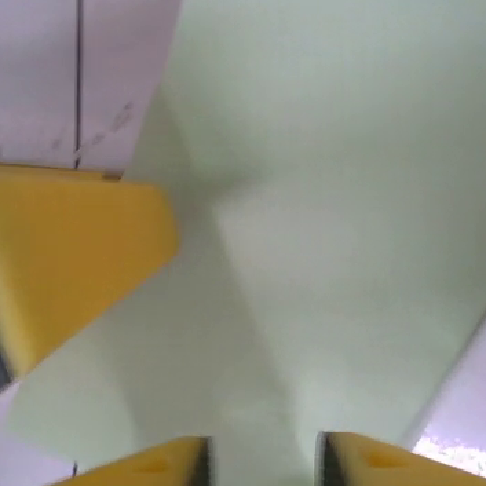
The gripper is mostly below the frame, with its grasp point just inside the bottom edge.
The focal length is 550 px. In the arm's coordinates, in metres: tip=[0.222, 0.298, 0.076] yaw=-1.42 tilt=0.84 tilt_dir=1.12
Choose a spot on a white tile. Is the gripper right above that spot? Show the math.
White tile: at (33, 18)
Spot straight below the gripper: (437, 387)
Error right in the picture ≈ -0.201 m
Error up in the picture ≈ 0.153 m
Picture right, in the arm's axes = (cos(yaw), sin(yaw)) = (cos(-1.42), sin(-1.42)) = (0.150, -0.989)
Picture up, in the arm's axes = (-sin(yaw), cos(yaw)) = (0.989, 0.150)
Move = error right · picture right + error up · picture up = -0.201 · (0.150, -0.989) + 0.153 · (0.989, 0.150) = (0.121, 0.222) m
New position = tip + move = (0.222, 0.298) + (0.121, 0.222) = (0.343, 0.520) m
Length of the move = √(0.121² + 0.222²) = 0.253 m
Lined up (within 0.02 m)? 0.253 ≥ 0.02, so no
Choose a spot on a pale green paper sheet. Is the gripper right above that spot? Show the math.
Pale green paper sheet: at (386, 94)
Spot straight below the gripper: (437, 387)
Error right in the picture ≈ -0.011 m
Error up in the picture ≈ 0.078 m
Picture right, in the arm's axes = (cos(yaw), sin(yaw)) = (cos(-1.42), sin(-1.42)) = (0.150, -0.989)
Picture up, in the arm's axes = (-sin(yaw), cos(yaw)) = (0.989, 0.150)
Move = error right · picture right + error up · picture up = -0.011 · (0.150, -0.989) + 0.078 · (0.989, 0.150) = (0.075, 0.023) m
New position = tip + move = (0.222, 0.298) + (0.075, 0.023) = (0.297, 0.321) m
Length of the move = √(0.075² + 0.023²) = 0.078 m
Lined up (within 0.02 m)? 0.078 ≥ 0.02, so no
